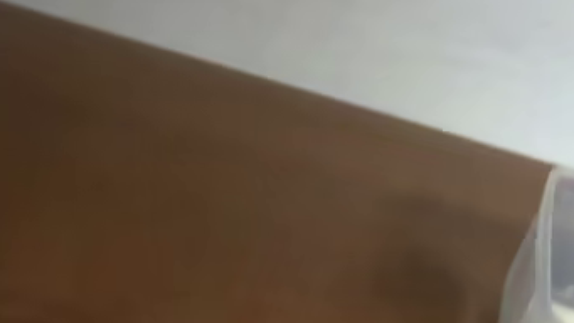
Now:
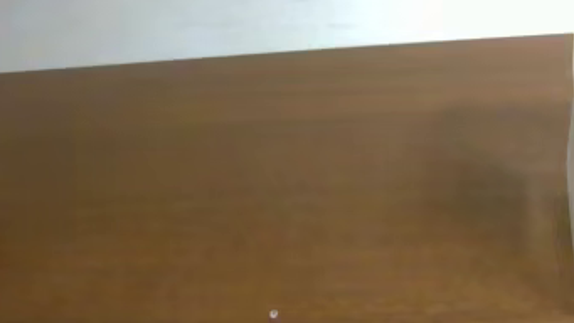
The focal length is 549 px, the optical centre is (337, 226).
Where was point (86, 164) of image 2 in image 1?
[64, 129]
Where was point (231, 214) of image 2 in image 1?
[194, 229]
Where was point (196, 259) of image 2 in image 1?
[149, 263]
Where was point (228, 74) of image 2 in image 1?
[226, 88]
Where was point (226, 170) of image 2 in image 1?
[200, 184]
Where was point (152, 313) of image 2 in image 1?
[93, 304]
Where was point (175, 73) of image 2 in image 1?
[176, 68]
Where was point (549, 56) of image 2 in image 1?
[515, 176]
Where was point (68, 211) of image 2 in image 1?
[33, 171]
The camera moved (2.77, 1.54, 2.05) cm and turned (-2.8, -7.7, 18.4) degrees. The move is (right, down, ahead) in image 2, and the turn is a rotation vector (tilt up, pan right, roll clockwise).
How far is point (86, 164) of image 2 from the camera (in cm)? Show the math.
Match in image 1: (64, 129)
Lens distortion: small
Corrected for the turn = (64, 129) rotated by (2.8, 7.7, -18.4) degrees = (129, 183)
Disparity in x = 129 − 86 = 43 px
Pixels from centre = 129 − 337 = -208 px
Depth = (focal length × move right − pixels from centre × move ahead) / disparity = (549 × 2.77 − (-208) × 2.05) / 43 = (1520.73 − (-426.4)) / 43 = 1947.13 / 43 = 45.3 cm
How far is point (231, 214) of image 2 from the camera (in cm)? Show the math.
Match in image 1: (194, 229)
Lens distortion: small
Corrected for the turn = (194, 229) rotated by (2.8, 7.7, -18.4) degrees = (273, 235)
Disparity in x = 273 − 231 = 42 px
Pixels from centre = 273 − 337 = -64 px
Depth = (focal length × move right − pixels from centre × move ahead) / disparity = (549 × 2.77 − (-64) × 2.05) / 42 = (1520.73 − (-131.2)) / 42 = 1651.93 / 42 = 39.3 cm
